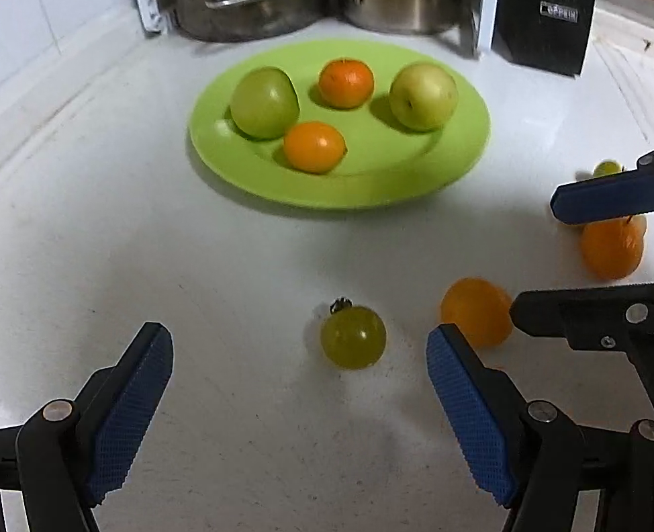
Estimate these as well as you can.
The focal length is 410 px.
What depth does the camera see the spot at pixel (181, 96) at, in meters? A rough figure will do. 0.34m
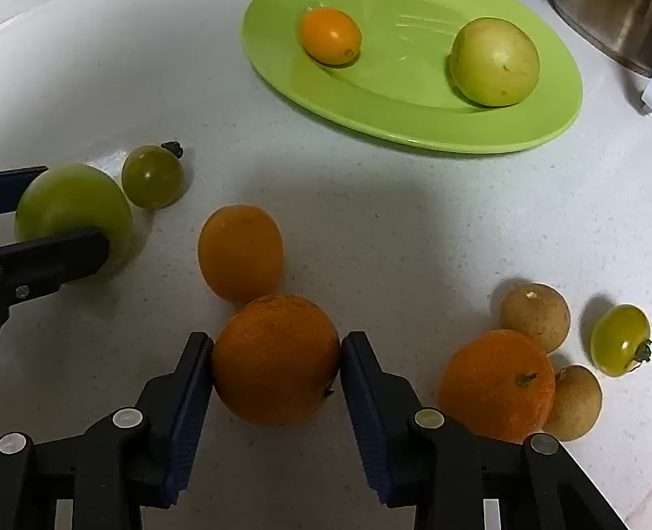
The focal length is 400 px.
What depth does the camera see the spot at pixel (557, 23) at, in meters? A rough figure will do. 0.27m
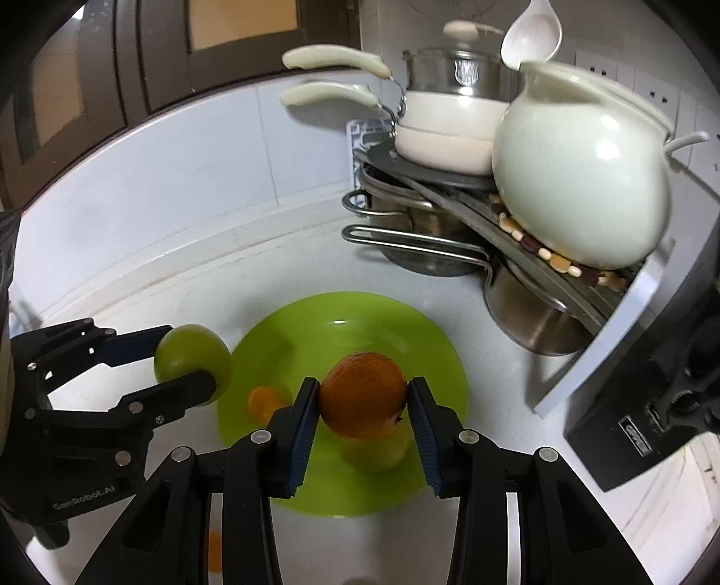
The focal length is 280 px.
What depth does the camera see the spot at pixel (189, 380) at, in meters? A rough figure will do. 0.11m
